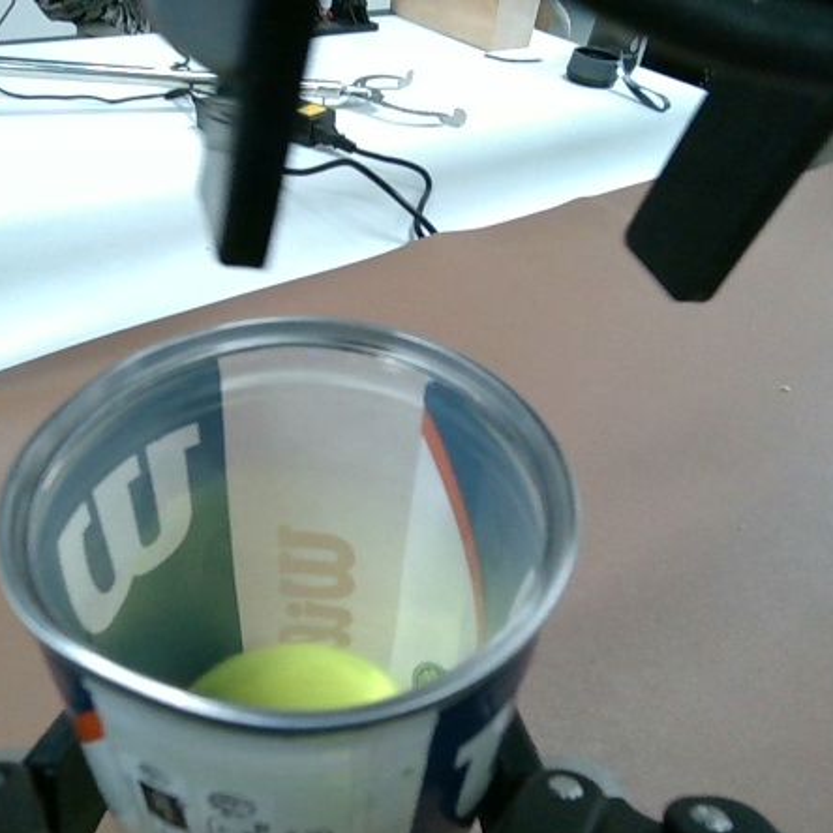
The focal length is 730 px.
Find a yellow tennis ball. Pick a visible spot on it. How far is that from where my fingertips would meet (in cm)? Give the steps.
Where the fingertips would meet: at (297, 733), depth ~ 16.4 cm
Yellow tennis ball: at (297, 676), depth ~ 17.5 cm
Forward = object depth - fingertip depth = 17.5 - 16.4 = 1.1 cm
Right of the fingertips ~ -0.1 cm
Down from the fingertips ~ -1.0 cm
Straight-line distance = sqrt(forward**2 + right**2 + down**2) = sqrt(1.1**2 + (-0.1)**2 + (-1.0)**2) = 1.5 cm
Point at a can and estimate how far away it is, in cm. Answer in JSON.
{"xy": [535, 561], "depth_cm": 11.2}
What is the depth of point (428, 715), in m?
0.086
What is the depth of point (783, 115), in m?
0.144
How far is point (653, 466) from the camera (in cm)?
41.6
